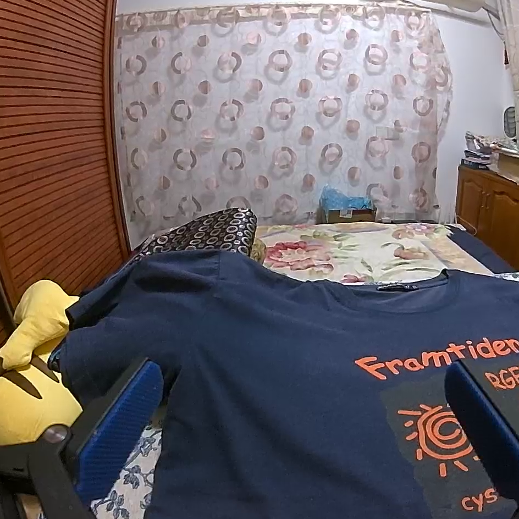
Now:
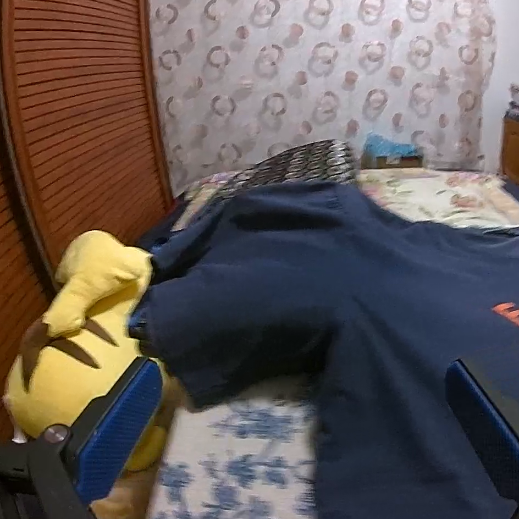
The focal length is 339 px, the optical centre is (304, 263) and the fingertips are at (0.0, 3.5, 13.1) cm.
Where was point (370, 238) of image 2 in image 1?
[237, 300]
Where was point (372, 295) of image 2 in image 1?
[223, 348]
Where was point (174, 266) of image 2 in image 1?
[83, 317]
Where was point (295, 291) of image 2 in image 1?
[158, 341]
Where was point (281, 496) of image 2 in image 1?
[133, 494]
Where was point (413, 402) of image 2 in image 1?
[238, 436]
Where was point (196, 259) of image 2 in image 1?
[106, 312]
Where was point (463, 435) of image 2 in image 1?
[282, 468]
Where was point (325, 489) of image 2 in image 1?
[157, 490]
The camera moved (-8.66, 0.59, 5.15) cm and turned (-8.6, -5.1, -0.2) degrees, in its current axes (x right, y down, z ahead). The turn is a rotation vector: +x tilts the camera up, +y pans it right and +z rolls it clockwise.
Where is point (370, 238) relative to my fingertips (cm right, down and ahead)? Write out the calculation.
Same point in image 1: (237, 300)
Lens distortion: small
Without the rotation = (237, 300) rotated by (8.6, 5.1, 0.2) degrees = (268, 249)
Shift in x = 268 - 370 = -102 px
Pixels from centre = 268 - 304 = -36 px
Depth = (focal length * move right - pixels from centre * move ahead) / shift = (339 * (-8.66) - (-36) * 5.15) / (-102) = (-2935.74 - (-185.4)) / (-102) = -2750.34 / (-102) = 27.0 cm
Right of the camera = (x - centre x) * depth / focal length = (370 - 304) * 27.0 / 339 = 5.3 cm
Down from the camera = (y - centre y) * depth / focal length = (238 - 263) * 27.0 / 339 = -2.0 cm
From the fingertips = (right, down, depth) - fingertips = (5.3, -2.0, 27.0) - (0.0, 3.5, 13.1) = (5.3, -5.5, 13.9) cm
Between the fingers? no
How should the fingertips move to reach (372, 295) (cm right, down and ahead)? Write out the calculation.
Same point in image 1: (223, 348)
Lens distortion: small
Without the rotation = (223, 348) rotated by (8.6, 5.1, 0.2) degrees = (256, 294)
Shift in x = 256 - 372 = -116 px
Pixels from centre = 256 - 304 = -48 px
Depth = (focal length * move right - pixels from centre * move ahead) / shift = (339 * (-8.66) - (-48) * 5.15) / (-116) = (-2935.74 - (-247.2)) / (-116) = -2688.54 / (-116) = 23.2 cm
Right of the camera = (x - centre x) * depth / focal length = (372 - 304) * 23.2 / 339 = 4.7 cm
Down from the camera = (y - centre y) * depth / focal length = (295 - 263) * 23.2 / 339 = 2.2 cm
From the fingertips = (right, down, depth) - fingertips = (4.7, 2.2, 23.2) - (0.0, 3.5, 13.1) = (4.7, -1.3, 10.1) cm
Between the fingers? no
